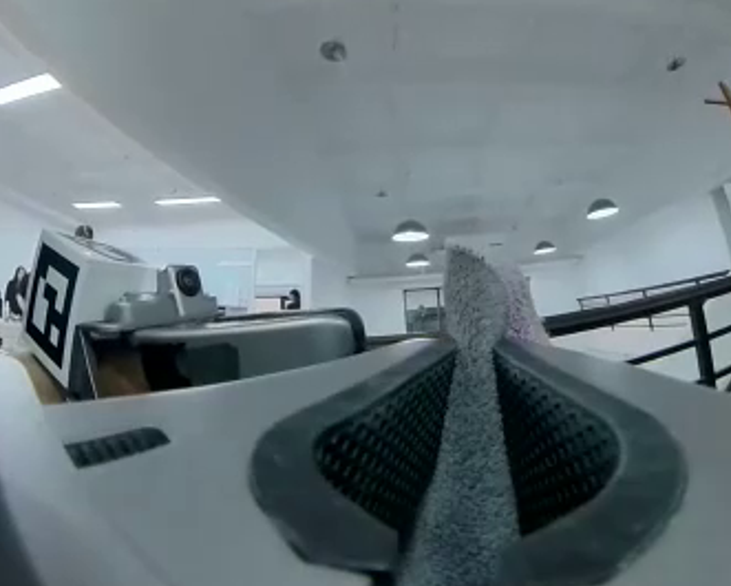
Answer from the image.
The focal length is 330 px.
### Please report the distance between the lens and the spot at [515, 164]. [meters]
Approx. 4.970 m.

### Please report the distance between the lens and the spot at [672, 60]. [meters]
Approx. 1.567 m.

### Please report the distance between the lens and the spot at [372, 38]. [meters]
Approx. 2.684 m.

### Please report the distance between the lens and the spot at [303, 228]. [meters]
Approx. 5.065 m.

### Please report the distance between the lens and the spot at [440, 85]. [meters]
Approx. 3.294 m.

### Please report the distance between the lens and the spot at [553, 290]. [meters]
Approx. 7.422 m.

